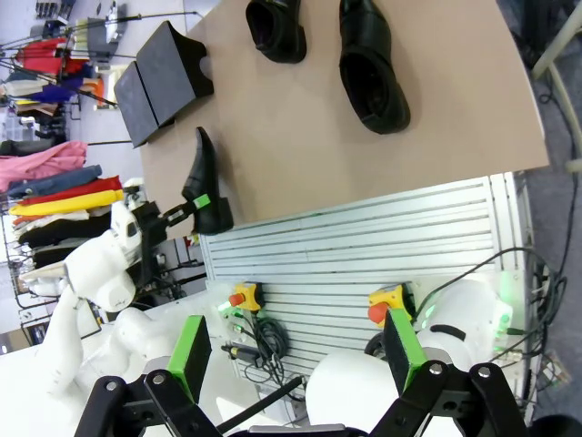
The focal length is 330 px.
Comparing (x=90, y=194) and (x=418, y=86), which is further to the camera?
(x=90, y=194)

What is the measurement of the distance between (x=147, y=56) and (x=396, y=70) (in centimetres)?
70.4

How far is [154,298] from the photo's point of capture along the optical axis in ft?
11.26

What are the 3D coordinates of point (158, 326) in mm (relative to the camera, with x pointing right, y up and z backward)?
(-378, -291, -870)

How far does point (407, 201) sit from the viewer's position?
2.152ft

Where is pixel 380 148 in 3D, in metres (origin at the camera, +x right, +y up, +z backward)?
(0.152, 0.128, -0.535)

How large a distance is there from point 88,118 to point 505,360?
18.360 ft

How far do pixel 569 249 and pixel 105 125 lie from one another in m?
4.71

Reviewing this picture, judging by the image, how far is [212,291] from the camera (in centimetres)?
109.7

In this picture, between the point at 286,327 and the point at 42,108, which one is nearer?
the point at 286,327

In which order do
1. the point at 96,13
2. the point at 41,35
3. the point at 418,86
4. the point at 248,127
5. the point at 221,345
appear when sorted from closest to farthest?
1. the point at 418,86
2. the point at 248,127
3. the point at 221,345
4. the point at 96,13
5. the point at 41,35

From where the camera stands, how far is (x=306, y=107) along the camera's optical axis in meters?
0.62

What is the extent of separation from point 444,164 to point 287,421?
3.397 ft

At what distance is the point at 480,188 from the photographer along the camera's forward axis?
549 millimetres

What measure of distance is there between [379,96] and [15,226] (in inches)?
81.37

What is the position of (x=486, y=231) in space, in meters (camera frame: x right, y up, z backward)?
(0.371, -0.013, -0.553)

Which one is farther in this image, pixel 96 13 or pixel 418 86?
pixel 96 13

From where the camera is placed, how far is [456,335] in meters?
0.43

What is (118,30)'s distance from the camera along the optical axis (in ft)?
10.46

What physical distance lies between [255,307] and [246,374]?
1.169 ft

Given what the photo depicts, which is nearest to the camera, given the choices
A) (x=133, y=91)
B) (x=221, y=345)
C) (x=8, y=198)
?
(x=133, y=91)

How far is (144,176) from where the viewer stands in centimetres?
116.8

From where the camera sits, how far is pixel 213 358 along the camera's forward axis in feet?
3.99
